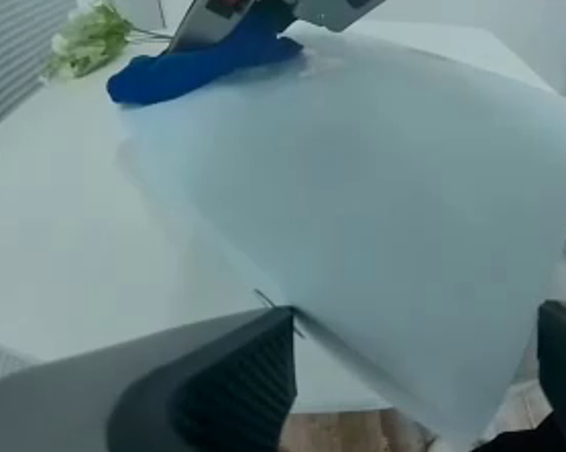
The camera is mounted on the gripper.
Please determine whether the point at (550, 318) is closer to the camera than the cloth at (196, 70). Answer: Yes.
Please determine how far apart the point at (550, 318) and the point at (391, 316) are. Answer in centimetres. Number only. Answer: 5.1
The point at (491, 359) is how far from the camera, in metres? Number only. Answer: 0.083
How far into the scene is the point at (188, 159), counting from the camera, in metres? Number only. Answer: 0.161
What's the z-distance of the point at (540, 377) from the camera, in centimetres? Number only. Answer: 7.1
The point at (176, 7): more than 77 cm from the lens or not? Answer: Yes.
